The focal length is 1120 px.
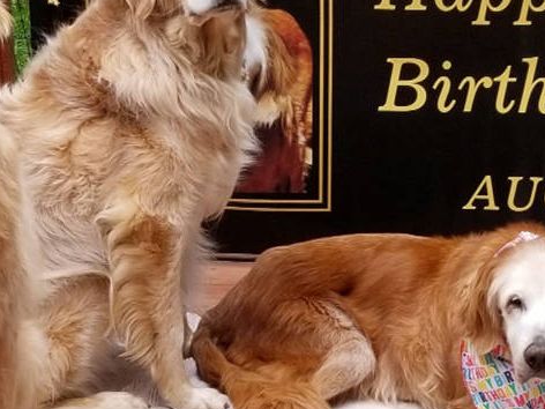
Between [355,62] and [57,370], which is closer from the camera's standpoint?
[57,370]

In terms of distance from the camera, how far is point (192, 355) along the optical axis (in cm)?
310

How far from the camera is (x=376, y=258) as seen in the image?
3.01 metres

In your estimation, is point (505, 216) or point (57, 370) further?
point (505, 216)

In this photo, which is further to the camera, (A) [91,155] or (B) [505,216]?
(B) [505,216]

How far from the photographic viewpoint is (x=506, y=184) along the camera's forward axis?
3637 mm

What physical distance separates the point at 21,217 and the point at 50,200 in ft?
1.51

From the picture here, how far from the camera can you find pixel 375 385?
293 cm

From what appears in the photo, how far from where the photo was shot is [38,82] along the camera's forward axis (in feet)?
9.16

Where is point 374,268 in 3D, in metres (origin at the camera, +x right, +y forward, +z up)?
(0.27, 2.99, -0.17)

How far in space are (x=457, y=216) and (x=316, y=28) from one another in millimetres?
787

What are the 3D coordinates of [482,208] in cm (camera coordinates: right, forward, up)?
(69, 368, -1)

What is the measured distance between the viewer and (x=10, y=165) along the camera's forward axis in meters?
2.25

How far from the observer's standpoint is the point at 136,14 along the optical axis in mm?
2695

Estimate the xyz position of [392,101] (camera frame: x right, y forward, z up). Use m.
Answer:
(0.38, 3.57, 0.33)

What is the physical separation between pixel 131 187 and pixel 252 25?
0.56 metres

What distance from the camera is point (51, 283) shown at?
2753mm

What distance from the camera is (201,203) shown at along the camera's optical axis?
9.12 feet

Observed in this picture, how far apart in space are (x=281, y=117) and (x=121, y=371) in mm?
1015

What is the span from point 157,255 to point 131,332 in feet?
0.68

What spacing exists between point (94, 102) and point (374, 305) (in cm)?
90
